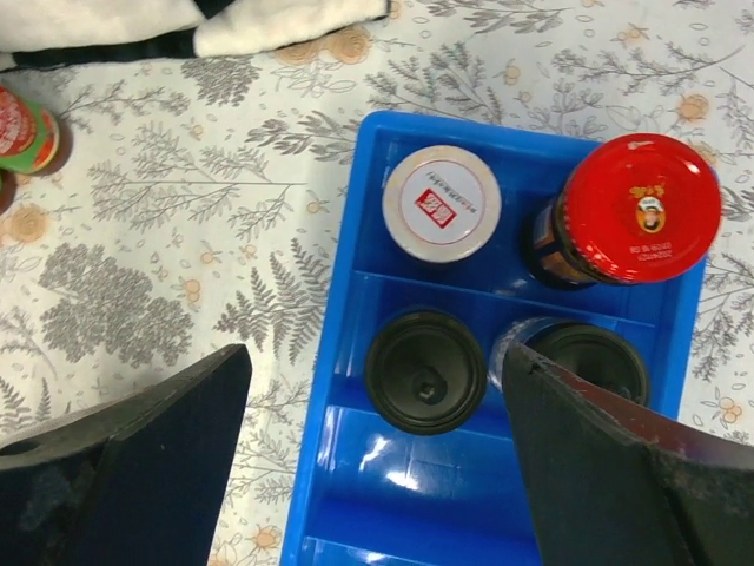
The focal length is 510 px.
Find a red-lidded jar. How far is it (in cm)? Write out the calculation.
Pixel: (626, 230)
Endpoints: (615, 140), (627, 283)
Apparent size = sqrt((627 - 615)**2 + (283 - 140)**2) = 144 px
Physical size ~ 6.3 cm
Distance from the camera = focal length * physical size / apparent size = 510 * 6.3 / 144 = 22.3 cm
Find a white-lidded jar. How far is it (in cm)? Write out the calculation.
Pixel: (442, 201)
Endpoints: (399, 245), (484, 161)
Apparent size = sqrt((484 - 399)**2 + (245 - 161)**2) = 120 px
Physical size ~ 6.2 cm
Distance from the camera = focal length * physical size / apparent size = 510 * 6.2 / 120 = 26.4 cm
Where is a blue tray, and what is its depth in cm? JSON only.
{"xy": [407, 500], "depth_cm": 36.2}
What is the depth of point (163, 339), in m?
0.381
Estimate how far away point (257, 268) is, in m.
0.377
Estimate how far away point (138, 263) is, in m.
0.384
